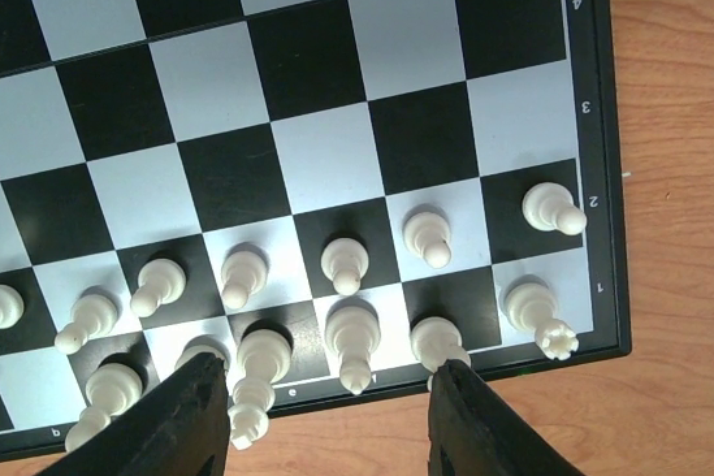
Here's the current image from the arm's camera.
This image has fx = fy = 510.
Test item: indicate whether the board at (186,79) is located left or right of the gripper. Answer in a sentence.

Aligning the TCP with the board at (186,79) requires a shift to the left.

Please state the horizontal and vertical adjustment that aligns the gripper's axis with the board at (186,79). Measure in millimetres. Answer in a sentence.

The alignment correction needed for the board at (186,79) in the gripper's own frame is 48 mm to the left and 34 mm up.

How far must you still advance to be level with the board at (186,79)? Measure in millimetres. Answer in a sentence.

In the pointing direction, the distance still to close between the jaws and the board at (186,79) is 90 mm.

